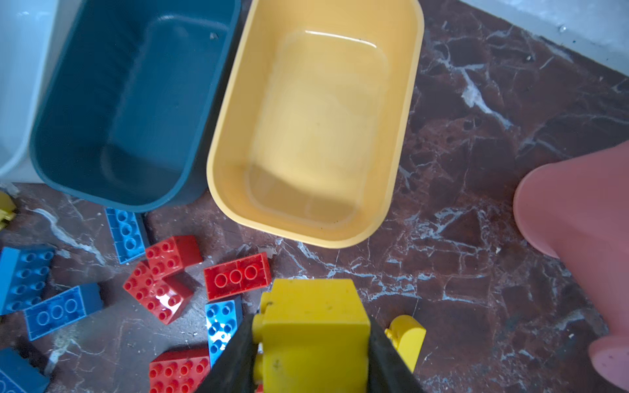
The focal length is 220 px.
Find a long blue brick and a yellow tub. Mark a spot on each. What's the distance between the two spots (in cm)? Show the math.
Long blue brick: pixel (75, 303), depth ≈ 24.1 cm
Yellow tub: pixel (304, 157), depth ≈ 25.7 cm
Offset in the image plane ≈ 29.3 cm
Depth offset = 25.7 - 24.1 = 1.6 cm
Distance = √(offset in the image plane² + depth offset²) = √(29.3² + 1.6²) = 29.3 cm
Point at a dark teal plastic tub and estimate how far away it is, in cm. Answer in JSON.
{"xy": [121, 138], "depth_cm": 27.3}
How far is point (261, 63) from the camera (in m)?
0.242
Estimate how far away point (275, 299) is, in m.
0.088
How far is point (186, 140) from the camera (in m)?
0.268
